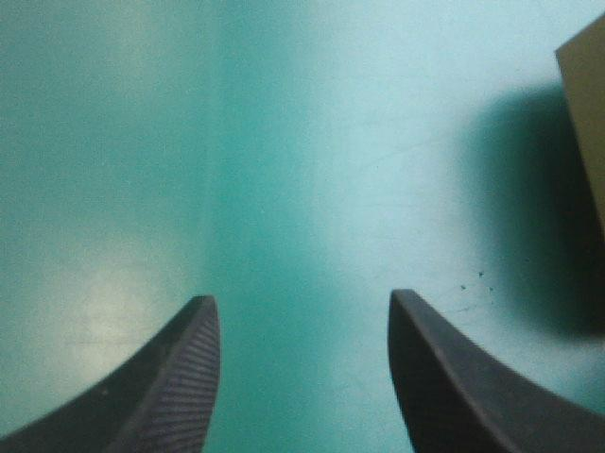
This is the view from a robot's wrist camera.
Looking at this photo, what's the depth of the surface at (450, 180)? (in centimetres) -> 29.9 cm
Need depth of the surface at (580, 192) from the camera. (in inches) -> 11.8 in
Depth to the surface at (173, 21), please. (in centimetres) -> 31.2 cm
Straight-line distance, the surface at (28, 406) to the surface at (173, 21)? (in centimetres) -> 25.4 cm
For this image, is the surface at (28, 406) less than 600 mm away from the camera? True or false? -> True
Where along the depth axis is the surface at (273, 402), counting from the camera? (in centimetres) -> 27.8 cm
